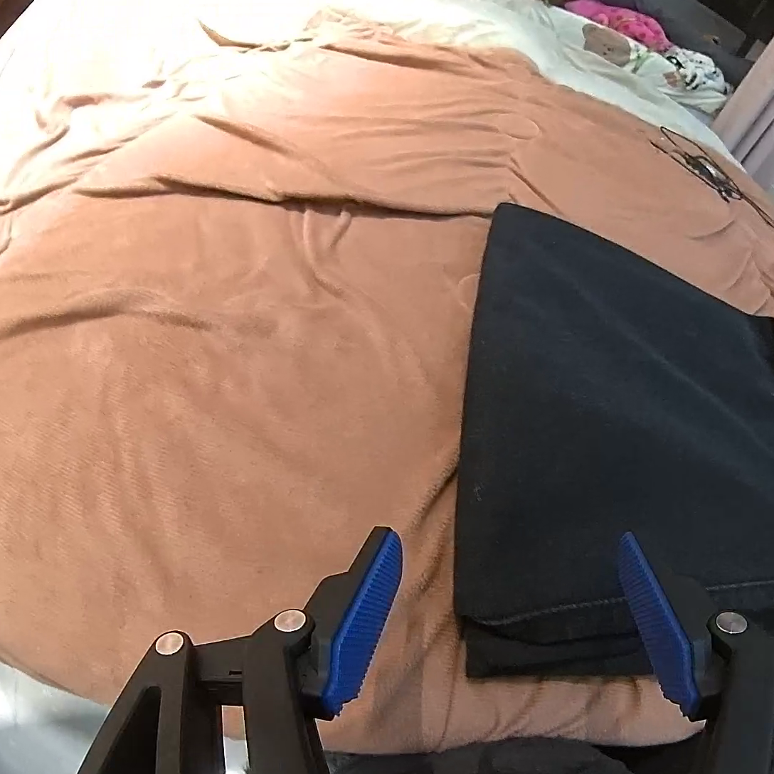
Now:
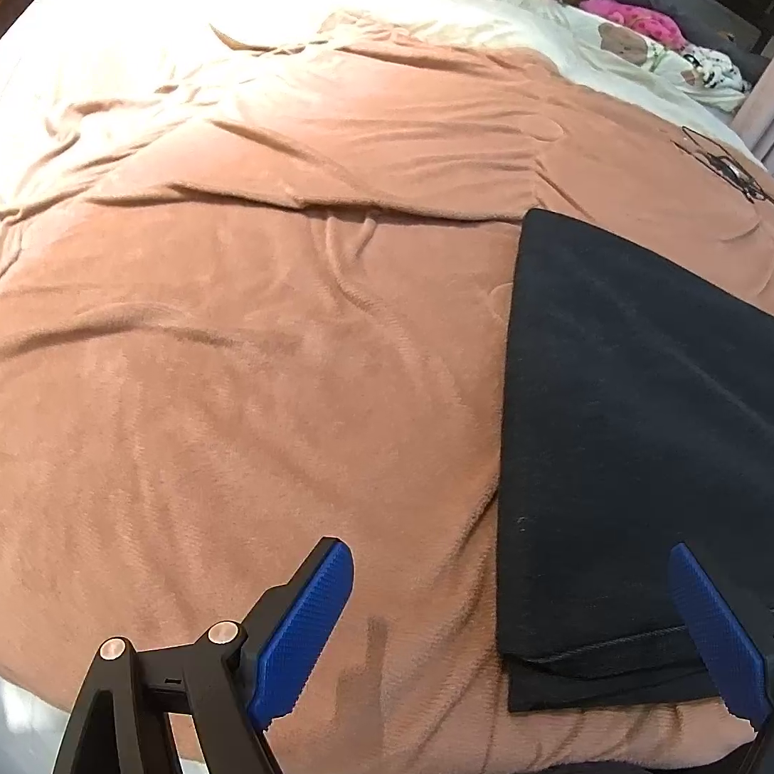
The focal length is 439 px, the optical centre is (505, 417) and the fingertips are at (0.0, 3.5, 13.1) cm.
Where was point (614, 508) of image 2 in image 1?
[571, 481]
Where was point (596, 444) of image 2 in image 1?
[555, 422]
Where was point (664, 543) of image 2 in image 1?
[624, 515]
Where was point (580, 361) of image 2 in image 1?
[543, 345]
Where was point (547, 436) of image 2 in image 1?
[506, 412]
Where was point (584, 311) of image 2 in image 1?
[548, 300]
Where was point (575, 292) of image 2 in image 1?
[541, 282]
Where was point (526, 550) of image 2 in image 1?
[484, 519]
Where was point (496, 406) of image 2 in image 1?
[460, 386]
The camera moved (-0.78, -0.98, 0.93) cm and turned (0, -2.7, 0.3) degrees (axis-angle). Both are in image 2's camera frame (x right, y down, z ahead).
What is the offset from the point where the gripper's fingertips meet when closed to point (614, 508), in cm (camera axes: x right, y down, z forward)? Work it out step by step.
Same point in image 1: (571, 481)
Lens distortion: too large to triangulate
Depth by eye ≈ 16.7 cm
Right of the camera ≈ 4.3 cm
Down from the camera ≈ 3.6 cm
From the fingertips = (right, down, depth) − fingertips = (4.3, 3.6, 16.7) − (0.0, 3.5, 13.1) = (4.3, 0.1, 3.6) cm
Between the fingers? no
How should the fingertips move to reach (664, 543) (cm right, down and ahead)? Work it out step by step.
Same point in image 1: (624, 515)
Lens distortion: too large to triangulate
Depth by eye ≈ 16.4 cm
Right of the camera ≈ 6.5 cm
Down from the camera ≈ 5.1 cm
From the fingertips = (right, down, depth) − fingertips = (6.5, 5.1, 16.4) − (0.0, 3.5, 13.1) = (6.5, 1.6, 3.3) cm
Between the fingers? no
